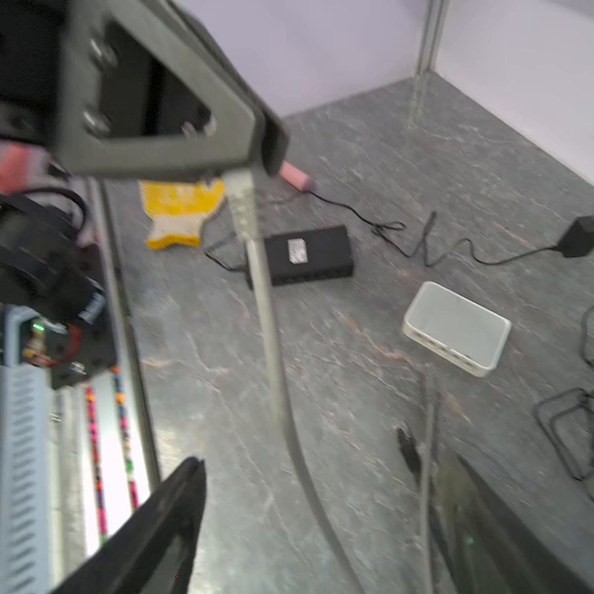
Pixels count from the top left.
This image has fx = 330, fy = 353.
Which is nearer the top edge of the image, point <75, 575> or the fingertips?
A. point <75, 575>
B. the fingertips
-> B
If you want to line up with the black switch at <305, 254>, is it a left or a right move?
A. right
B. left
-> B
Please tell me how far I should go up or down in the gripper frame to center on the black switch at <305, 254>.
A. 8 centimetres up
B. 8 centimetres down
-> B
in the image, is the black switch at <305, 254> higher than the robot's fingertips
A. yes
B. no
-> A
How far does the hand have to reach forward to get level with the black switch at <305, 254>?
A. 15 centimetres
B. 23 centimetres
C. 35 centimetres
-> C
